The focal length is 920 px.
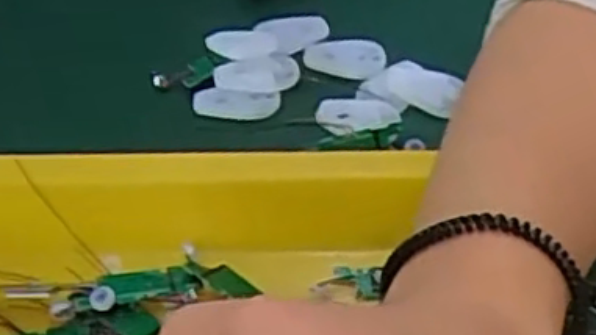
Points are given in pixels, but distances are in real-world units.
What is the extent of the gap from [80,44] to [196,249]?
342 millimetres

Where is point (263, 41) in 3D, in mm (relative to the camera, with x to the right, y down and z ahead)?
(-15, -56, 412)

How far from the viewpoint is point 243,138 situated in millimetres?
388

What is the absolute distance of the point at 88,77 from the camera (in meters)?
0.655

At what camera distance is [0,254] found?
339 mm

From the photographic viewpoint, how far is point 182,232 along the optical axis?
0.338 m

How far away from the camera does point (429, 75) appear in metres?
0.396

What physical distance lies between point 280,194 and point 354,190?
0.027 metres

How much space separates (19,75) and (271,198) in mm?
376

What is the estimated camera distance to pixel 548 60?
27.8 cm

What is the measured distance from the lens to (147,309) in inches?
12.49

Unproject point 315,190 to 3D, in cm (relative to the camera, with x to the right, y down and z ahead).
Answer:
(0.7, 0.8, 33.3)

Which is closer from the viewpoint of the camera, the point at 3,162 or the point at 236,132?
the point at 3,162

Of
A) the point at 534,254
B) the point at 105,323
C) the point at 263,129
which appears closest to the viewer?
the point at 534,254

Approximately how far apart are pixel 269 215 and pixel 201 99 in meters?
0.083

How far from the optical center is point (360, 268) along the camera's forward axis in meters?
0.334

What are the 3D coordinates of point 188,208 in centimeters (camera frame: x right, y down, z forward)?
(-3.9, 1.5, 33.5)

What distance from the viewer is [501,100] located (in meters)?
0.278

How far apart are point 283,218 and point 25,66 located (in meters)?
0.372

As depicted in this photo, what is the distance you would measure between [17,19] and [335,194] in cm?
37.0

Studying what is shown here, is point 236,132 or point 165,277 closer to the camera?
point 165,277

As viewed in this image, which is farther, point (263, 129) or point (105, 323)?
point (263, 129)

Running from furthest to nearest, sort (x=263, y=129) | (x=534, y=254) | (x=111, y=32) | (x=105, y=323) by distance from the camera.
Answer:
(x=111, y=32)
(x=263, y=129)
(x=105, y=323)
(x=534, y=254)
